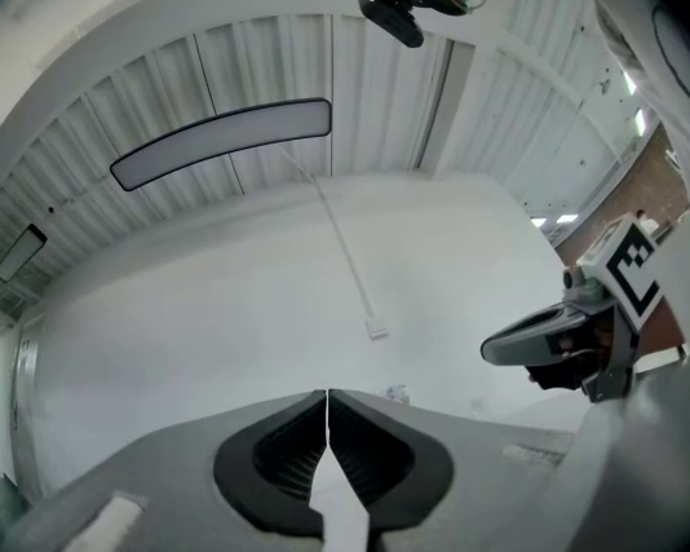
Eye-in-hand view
point (393,294) z distance from camera: 101.9 cm
estimated depth of point (199,309): 89.3 cm
which farther point (500,394) vs point (332,148): point (332,148)
further back: point (322,321) or point (271,265): point (271,265)
